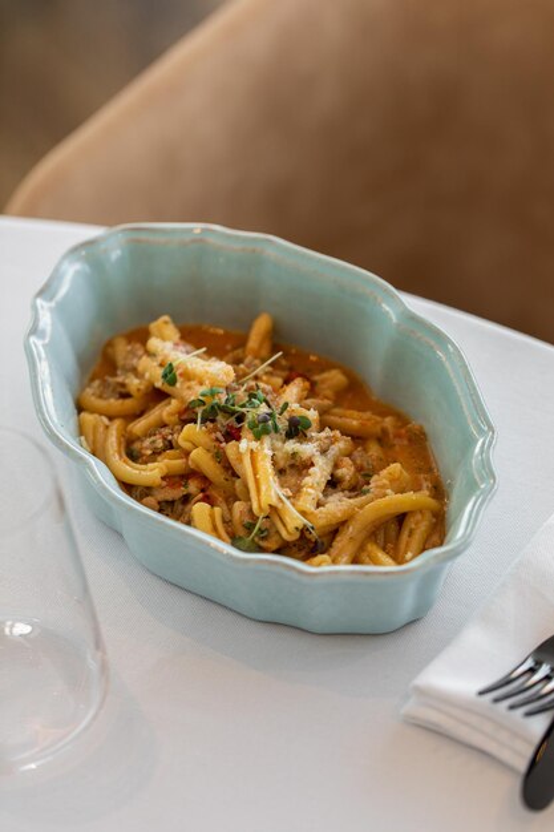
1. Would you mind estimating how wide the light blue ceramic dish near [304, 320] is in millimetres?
155 millimeters
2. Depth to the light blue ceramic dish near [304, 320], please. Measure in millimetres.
819 millimeters
